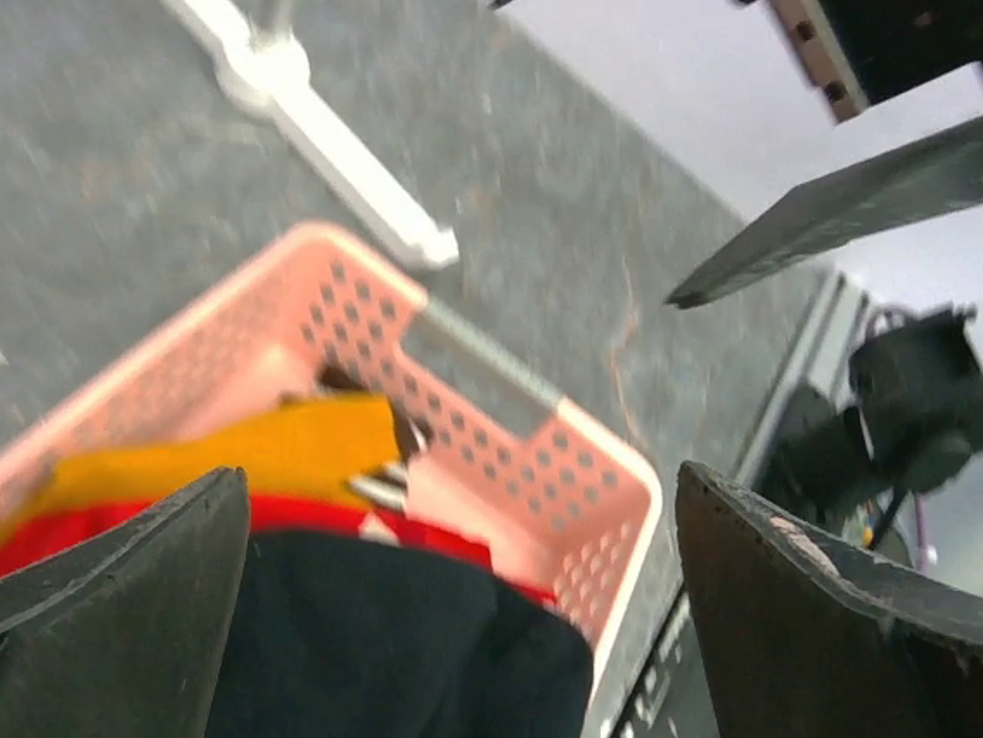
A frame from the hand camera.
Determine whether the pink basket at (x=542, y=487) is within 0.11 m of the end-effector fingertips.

No.

